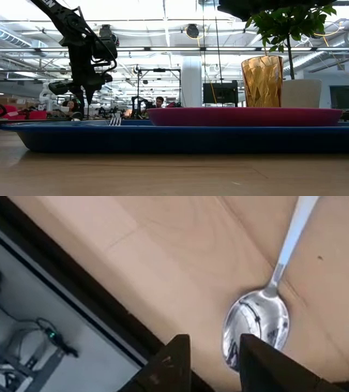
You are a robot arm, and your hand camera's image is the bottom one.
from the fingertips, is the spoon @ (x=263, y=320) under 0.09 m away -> Yes
